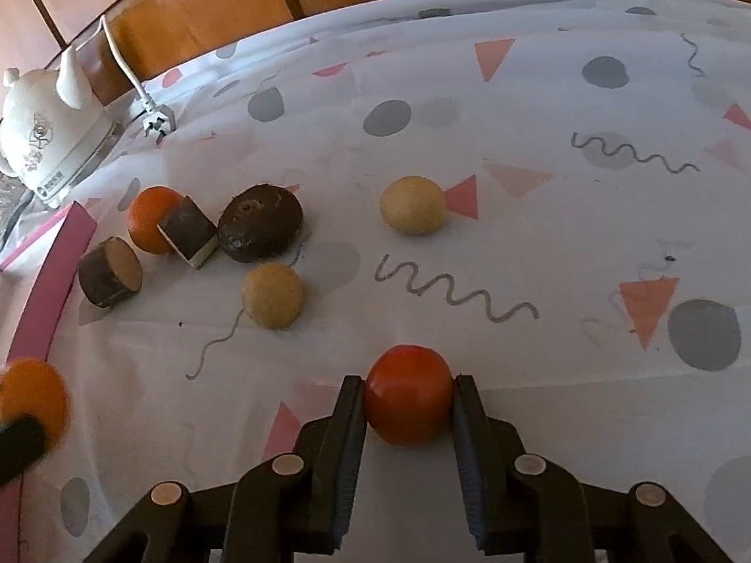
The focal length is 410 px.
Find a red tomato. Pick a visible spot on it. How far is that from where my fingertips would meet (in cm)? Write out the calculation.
Where the fingertips would meet: at (410, 391), depth ≈ 12.9 cm
Red tomato: at (410, 379), depth ≈ 10.8 cm
Ahead = object depth - fingertip depth = 10.8 - 12.9 = -2.1 cm
Right of the fingertips ≈ 0.0 cm
Down from the fingertips ≈ -0.9 cm
Total distance = √(ahead² + right² + down²) = √((-2.1)² + 0.0² + (-0.9)²) = 2.3 cm
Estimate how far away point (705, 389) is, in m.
0.102
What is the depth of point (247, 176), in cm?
23.3
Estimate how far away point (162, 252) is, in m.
0.201
